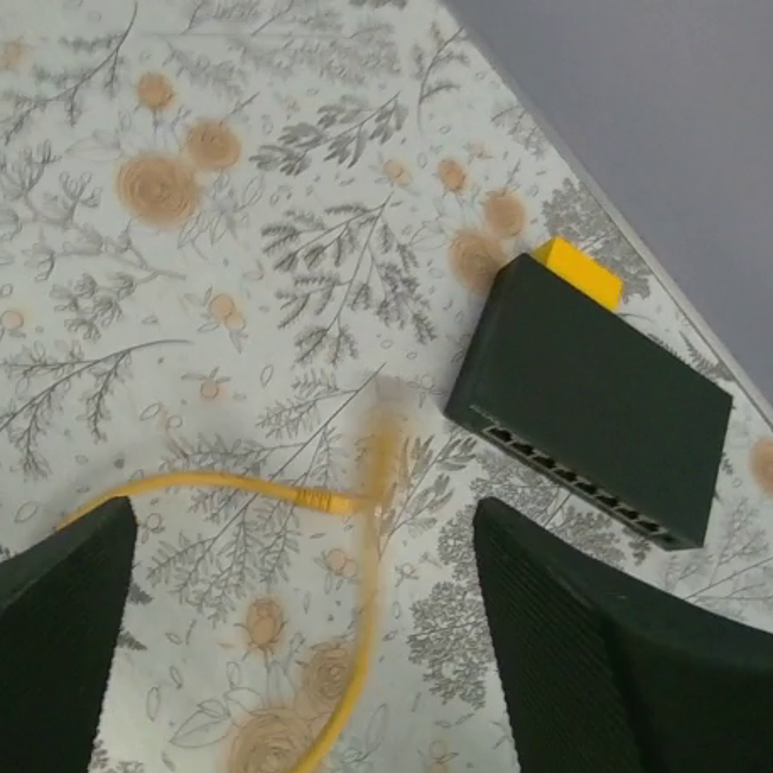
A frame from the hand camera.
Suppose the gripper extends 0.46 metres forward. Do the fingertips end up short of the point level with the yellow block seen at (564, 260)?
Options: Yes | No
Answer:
No
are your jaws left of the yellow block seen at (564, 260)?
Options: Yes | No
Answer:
Yes
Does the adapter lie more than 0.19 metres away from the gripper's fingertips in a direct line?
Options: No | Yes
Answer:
Yes
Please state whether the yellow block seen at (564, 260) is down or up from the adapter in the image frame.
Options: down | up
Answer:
up
